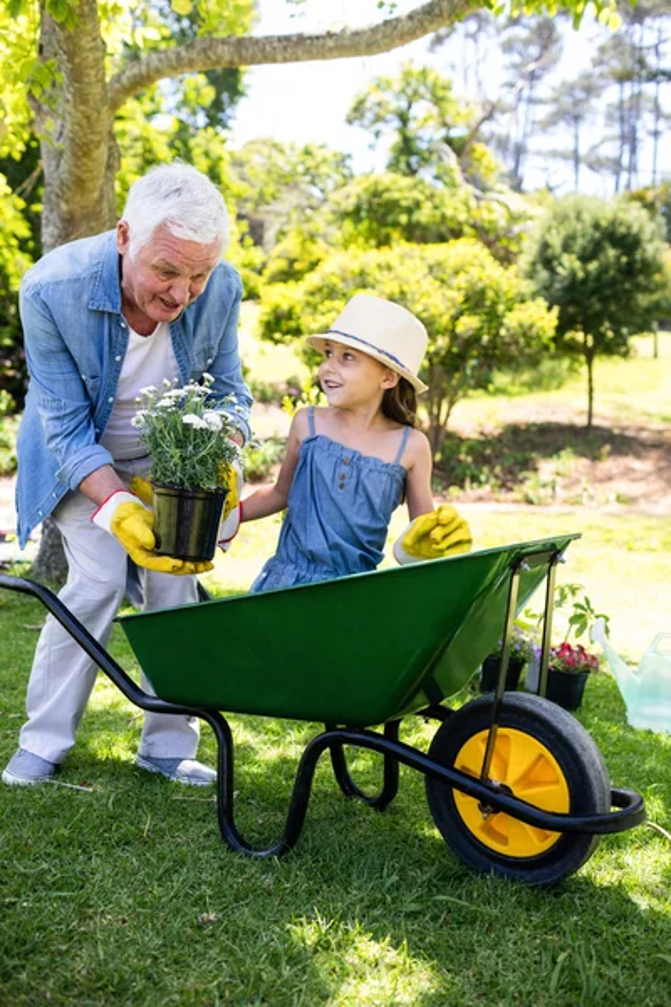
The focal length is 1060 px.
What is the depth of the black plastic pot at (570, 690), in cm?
360.9
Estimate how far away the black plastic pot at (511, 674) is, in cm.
368.2
